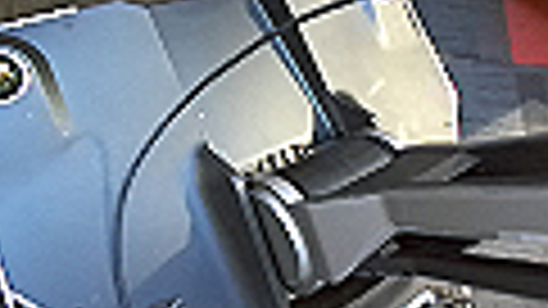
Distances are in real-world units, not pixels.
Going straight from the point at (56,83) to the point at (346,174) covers 29.8 cm.
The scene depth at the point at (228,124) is 49.5 cm.
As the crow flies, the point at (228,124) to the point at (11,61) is 24.2 cm.
